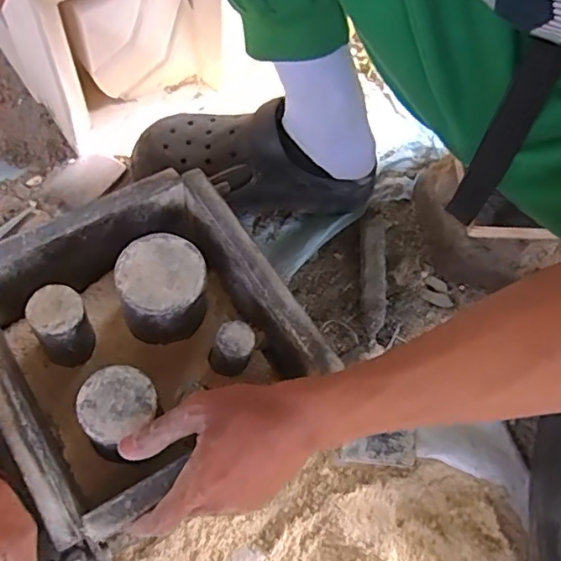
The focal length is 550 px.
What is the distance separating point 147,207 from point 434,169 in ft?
1.079

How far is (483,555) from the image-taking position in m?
0.466

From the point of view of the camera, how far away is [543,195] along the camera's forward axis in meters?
0.412

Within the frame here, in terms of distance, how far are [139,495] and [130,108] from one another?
0.459 m

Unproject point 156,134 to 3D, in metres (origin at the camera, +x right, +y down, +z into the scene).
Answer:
(-0.131, -0.154, 0.589)

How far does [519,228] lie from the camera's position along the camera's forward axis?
19.65 inches

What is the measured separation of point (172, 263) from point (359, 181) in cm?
25.8

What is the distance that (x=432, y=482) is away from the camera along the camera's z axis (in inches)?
19.87

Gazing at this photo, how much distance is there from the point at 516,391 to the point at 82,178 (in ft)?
1.681

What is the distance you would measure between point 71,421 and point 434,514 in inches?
12.98

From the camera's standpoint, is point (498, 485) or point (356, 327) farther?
point (356, 327)

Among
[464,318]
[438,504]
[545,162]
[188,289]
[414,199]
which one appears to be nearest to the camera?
[464,318]

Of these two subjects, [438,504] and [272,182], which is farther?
[272,182]

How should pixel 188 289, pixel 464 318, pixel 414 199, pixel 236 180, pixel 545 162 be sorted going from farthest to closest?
pixel 414 199 → pixel 236 180 → pixel 188 289 → pixel 545 162 → pixel 464 318

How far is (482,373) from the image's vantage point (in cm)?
27.3

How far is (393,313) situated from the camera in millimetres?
590

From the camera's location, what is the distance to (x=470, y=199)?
0.447m

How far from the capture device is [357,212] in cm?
64.9

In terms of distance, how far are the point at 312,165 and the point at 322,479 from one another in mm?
310

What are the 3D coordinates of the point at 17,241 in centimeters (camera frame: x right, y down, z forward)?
(-21.4, -3.2, 44.2)

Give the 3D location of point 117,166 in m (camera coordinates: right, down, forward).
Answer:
(-0.187, -0.130, 0.635)

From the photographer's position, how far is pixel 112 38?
575 mm

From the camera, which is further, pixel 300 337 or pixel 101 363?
pixel 101 363
